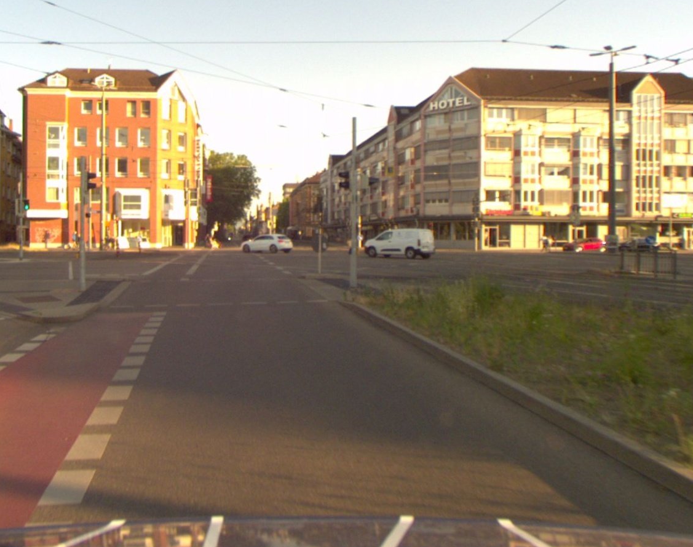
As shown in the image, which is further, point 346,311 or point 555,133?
point 555,133

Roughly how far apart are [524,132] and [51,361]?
217ft

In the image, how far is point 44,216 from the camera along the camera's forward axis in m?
53.8

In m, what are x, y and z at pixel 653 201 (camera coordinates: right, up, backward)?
(33.27, 8.46, -73.19)

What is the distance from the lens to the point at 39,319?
9228 mm

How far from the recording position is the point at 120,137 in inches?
2346

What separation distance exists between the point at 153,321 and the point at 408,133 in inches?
2673

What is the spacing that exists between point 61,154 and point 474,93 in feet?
150

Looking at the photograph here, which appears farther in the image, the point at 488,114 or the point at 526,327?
the point at 488,114

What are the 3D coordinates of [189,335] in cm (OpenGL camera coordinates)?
(-259, -101, -874)

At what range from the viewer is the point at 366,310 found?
36.1ft

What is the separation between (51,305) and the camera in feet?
38.4

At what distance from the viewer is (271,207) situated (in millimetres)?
67230

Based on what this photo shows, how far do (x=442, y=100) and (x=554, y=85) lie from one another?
1328cm

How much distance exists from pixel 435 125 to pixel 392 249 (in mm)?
36890

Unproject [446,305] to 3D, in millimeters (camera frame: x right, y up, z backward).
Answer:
(1461, -496, -9725)

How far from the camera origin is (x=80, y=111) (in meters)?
54.0

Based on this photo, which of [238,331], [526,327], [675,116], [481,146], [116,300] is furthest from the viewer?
[675,116]

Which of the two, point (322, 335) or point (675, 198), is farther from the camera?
point (675, 198)

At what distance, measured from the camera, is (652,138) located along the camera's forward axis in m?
71.0

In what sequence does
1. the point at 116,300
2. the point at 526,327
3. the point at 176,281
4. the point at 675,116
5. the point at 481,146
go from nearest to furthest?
the point at 526,327 → the point at 116,300 → the point at 176,281 → the point at 481,146 → the point at 675,116

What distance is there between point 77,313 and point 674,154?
7562 centimetres

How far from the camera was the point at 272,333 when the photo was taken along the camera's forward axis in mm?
8831
